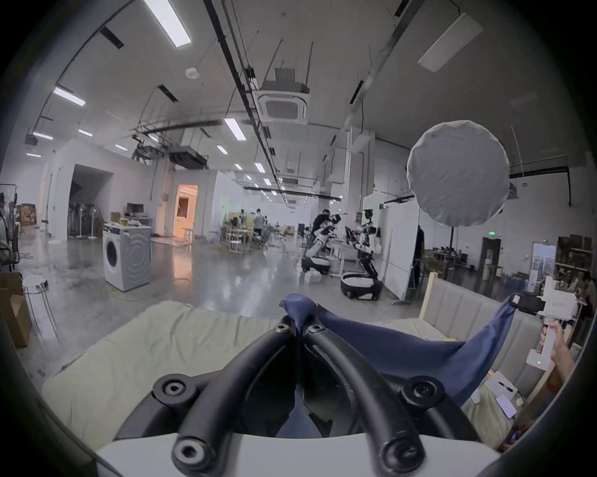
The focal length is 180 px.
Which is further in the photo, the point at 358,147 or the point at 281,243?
the point at 281,243

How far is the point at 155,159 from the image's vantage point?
5403mm

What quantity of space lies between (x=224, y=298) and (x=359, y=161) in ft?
20.403

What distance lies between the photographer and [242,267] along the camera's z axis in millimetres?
3994

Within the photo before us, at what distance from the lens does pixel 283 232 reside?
7.345 meters

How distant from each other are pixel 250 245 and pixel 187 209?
3.205 meters

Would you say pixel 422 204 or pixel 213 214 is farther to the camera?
pixel 213 214

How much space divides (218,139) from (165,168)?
2.697 m

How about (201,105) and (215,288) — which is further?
(201,105)

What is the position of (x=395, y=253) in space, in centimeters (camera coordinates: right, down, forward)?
(189.9, 28.8, 312.7)

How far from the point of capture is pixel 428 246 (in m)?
7.823

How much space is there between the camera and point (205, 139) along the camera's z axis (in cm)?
622.6

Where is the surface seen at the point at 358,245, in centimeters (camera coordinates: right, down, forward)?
(93.5, 9.4, 268.3)

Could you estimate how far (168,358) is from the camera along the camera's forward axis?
50.3cm

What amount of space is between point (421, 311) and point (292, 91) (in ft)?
11.366

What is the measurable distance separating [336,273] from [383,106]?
5.188 metres

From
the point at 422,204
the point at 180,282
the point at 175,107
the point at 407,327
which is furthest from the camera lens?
the point at 175,107

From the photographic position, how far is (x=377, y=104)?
3.986 m

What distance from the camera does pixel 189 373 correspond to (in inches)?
18.56

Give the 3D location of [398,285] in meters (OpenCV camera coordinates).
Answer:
(1.812, 0.837, 2.819)

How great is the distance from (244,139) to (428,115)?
18.607ft

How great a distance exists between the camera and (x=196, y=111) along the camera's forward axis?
15.838ft

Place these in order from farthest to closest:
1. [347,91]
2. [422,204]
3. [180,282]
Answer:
[347,91], [180,282], [422,204]
